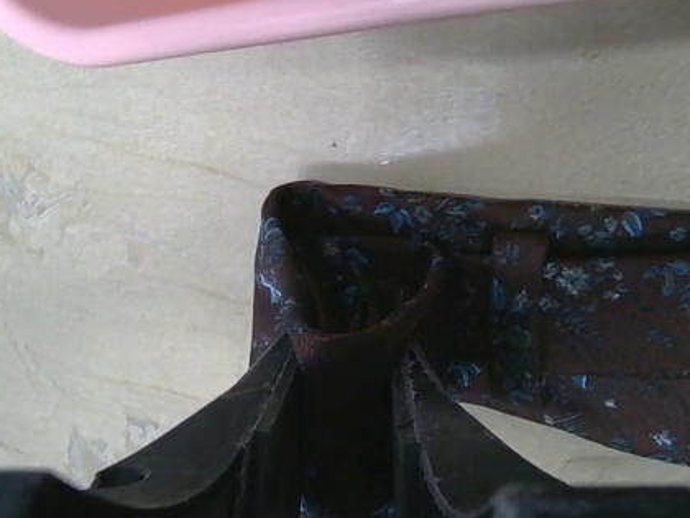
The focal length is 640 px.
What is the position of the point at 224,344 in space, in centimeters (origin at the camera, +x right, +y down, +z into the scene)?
(-4.2, 3.0, 22.6)

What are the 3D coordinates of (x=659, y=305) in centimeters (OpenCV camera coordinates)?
(7.2, 1.1, 14.3)

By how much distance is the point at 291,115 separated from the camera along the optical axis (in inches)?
7.05

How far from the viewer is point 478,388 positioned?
173mm

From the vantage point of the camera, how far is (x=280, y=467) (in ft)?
0.334

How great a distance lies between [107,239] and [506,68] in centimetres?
15.2

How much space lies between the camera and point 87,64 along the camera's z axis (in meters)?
0.093

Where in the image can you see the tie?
(672, 326)

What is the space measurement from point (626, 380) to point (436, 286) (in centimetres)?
5.3

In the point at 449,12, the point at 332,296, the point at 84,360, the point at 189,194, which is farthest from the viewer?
the point at 84,360

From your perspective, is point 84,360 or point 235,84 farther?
point 84,360

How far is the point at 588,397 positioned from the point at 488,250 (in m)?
0.046

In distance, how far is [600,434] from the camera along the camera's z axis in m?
0.164

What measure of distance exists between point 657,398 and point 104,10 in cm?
14.5

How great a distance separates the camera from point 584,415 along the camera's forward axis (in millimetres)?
164

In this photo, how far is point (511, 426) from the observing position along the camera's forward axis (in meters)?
0.187

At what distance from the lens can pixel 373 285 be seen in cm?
17.4

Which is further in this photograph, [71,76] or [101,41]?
[71,76]
